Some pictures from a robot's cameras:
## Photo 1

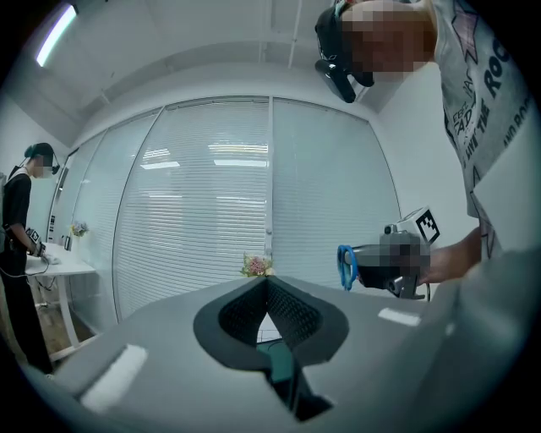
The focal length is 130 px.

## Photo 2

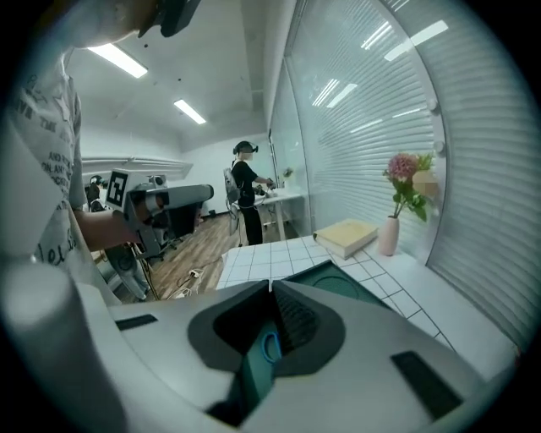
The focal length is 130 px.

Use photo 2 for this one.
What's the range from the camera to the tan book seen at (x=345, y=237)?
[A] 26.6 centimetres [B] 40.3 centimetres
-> B
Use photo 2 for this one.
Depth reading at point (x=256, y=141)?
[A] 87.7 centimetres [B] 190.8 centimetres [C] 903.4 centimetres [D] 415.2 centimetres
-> D
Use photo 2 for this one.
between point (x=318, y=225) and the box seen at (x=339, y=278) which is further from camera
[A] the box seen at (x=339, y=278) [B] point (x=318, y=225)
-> B
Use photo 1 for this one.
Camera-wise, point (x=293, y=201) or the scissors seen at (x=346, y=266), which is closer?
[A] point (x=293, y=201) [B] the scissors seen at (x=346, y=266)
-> B
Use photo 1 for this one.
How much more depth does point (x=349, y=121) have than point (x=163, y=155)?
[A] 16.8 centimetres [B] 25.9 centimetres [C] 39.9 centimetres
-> B
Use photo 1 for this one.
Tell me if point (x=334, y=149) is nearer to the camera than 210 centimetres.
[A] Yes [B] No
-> A
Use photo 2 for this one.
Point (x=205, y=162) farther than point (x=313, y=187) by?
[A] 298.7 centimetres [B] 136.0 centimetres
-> A
